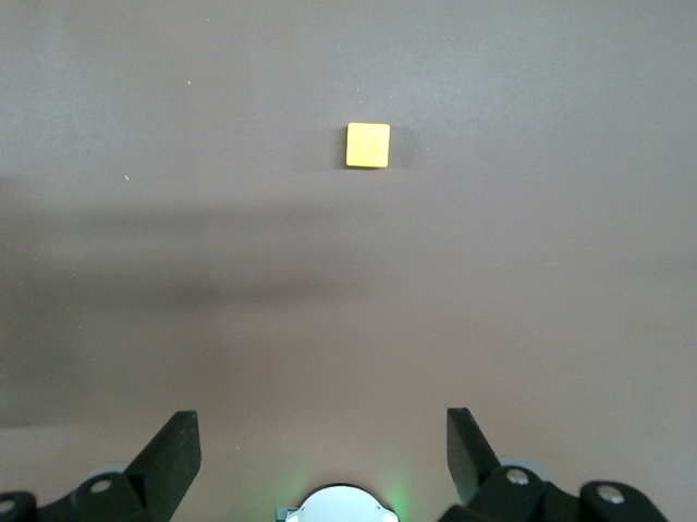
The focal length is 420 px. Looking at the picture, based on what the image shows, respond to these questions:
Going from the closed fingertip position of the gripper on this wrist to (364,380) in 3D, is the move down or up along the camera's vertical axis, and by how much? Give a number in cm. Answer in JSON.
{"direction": "down", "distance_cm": 11.6}

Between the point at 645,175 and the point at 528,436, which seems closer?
the point at 645,175

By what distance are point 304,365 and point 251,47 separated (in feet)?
1.43

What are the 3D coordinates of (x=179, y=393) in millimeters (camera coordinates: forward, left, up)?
(640, 263, -200)

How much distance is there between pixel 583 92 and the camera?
523 mm

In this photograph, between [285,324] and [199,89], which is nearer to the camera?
[199,89]

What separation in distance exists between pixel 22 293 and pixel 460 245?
62.5 cm

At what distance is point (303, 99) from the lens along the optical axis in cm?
52.8

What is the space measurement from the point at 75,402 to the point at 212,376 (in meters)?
0.22

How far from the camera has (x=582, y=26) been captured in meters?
0.50

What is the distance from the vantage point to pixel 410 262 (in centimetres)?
58.3

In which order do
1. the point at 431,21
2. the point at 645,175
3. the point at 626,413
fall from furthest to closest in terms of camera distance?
the point at 626,413 > the point at 645,175 > the point at 431,21

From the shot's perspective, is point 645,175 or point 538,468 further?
point 538,468

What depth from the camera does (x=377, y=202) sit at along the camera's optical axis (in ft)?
1.84

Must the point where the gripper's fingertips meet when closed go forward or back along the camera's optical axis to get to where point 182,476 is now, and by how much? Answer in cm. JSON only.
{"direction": "back", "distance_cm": 2.8}

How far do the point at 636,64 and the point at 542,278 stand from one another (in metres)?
0.29

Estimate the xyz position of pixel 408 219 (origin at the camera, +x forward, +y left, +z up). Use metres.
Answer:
(0.567, -0.077, 0.059)

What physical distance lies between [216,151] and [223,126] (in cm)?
3.3

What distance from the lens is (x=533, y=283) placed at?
0.59m

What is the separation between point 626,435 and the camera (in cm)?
65.3

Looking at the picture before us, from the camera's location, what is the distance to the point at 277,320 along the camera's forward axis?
0.61 metres

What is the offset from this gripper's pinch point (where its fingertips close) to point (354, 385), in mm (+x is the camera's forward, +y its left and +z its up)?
(471, -16, -125)

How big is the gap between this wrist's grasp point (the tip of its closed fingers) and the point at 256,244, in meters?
0.44

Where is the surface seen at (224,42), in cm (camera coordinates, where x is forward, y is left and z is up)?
(51.2, 15.5, 26.9)

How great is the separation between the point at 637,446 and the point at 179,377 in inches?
28.39

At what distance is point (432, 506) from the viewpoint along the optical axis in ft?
2.27

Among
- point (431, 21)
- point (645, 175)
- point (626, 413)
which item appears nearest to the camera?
point (431, 21)
